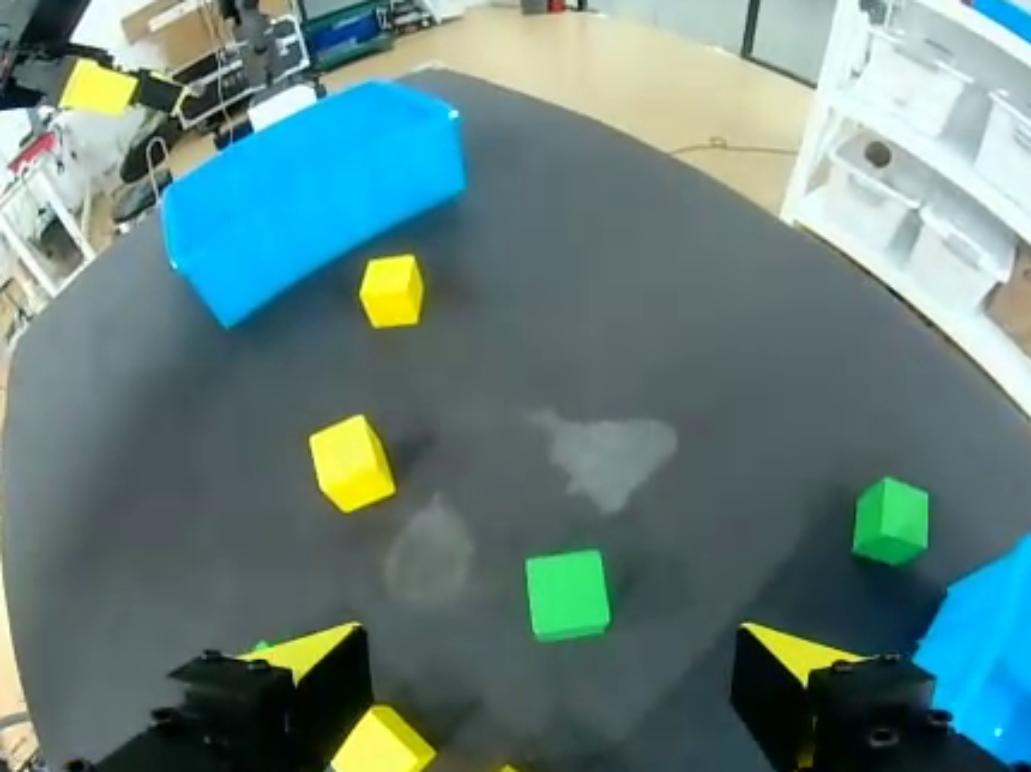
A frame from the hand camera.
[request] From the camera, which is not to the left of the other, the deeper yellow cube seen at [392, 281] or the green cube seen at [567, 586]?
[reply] The green cube.
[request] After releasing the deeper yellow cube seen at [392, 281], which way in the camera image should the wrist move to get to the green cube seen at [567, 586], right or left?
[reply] Right.
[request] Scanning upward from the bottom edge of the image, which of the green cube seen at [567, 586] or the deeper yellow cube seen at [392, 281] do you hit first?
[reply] The green cube.
